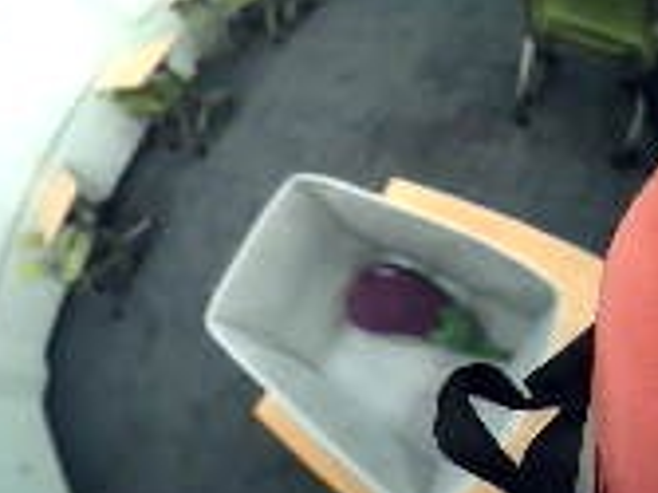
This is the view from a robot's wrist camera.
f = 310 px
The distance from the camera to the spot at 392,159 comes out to 1.45 m.
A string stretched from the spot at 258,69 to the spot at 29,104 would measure 1.98 m.
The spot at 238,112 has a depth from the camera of 2.10 m.
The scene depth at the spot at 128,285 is 1.89 m.
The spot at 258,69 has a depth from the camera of 2.24 m.
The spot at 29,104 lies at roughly 1.55 m from the camera.
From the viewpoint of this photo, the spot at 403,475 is 0.27 m away.
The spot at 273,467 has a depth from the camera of 1.11 m.
